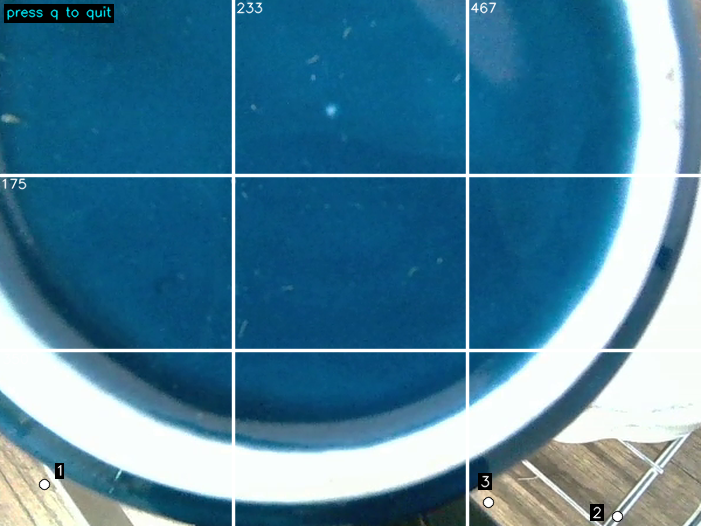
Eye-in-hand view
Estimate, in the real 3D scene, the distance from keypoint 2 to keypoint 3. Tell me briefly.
Close to 2.0 in.
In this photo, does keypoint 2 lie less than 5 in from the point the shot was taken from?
No.
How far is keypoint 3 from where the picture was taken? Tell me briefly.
7.8 in from the camera.
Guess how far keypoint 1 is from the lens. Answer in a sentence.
It's 9.8 in away.
